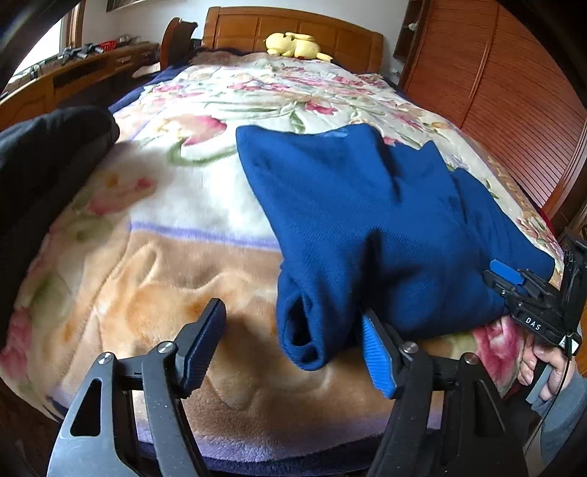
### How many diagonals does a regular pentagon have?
A regular pentagon has five diagonals.

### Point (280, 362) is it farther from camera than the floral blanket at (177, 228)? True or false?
False

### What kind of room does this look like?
A bedroom

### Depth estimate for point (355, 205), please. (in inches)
I'd say 6.2 inches.

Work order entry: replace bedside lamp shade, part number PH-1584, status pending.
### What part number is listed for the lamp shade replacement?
PH-1584

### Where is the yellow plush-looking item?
It is at the far end of the bed, next to the wooden headboard.

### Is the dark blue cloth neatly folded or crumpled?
Crumpled

